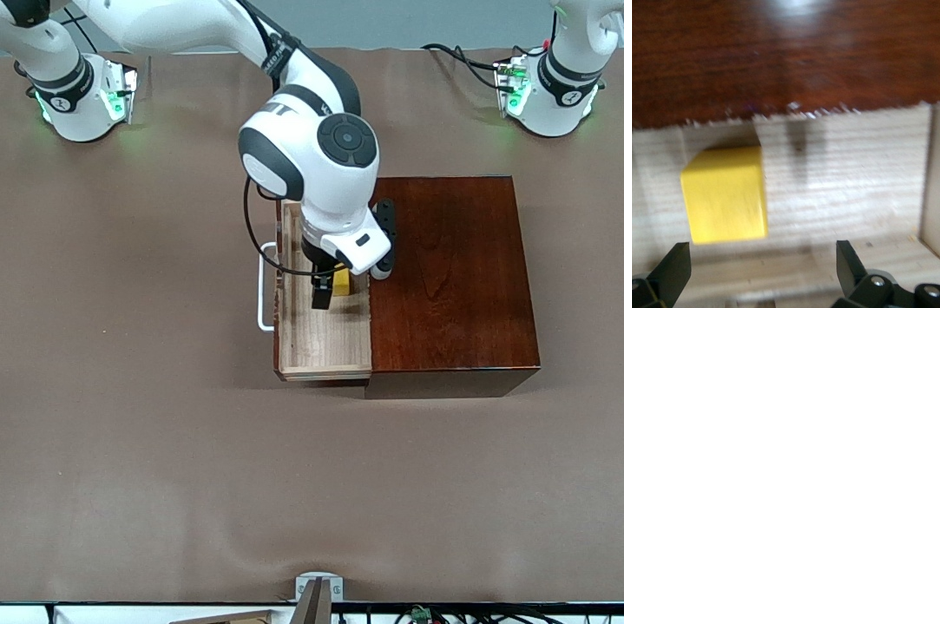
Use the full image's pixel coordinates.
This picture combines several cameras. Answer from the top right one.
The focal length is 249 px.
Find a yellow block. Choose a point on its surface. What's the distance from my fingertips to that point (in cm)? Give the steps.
Where the fingertips would meet: at (763, 245), depth ≈ 16.4 cm
Yellow block: at (726, 194), depth ≈ 15.2 cm
Ahead = object depth - fingertip depth = 15.2 - 16.4 = -1.2 cm
Right of the fingertips ≈ -2.2 cm
Down from the fingertips ≈ -3.6 cm
Distance = sqrt(ahead^2 + right^2 + down^2) = sqrt((-1.2)^2 + (-2.2)^2 + (-3.6)^2) = 4.4 cm
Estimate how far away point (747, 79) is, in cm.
10.6
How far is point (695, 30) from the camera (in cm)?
10.1
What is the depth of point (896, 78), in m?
0.110
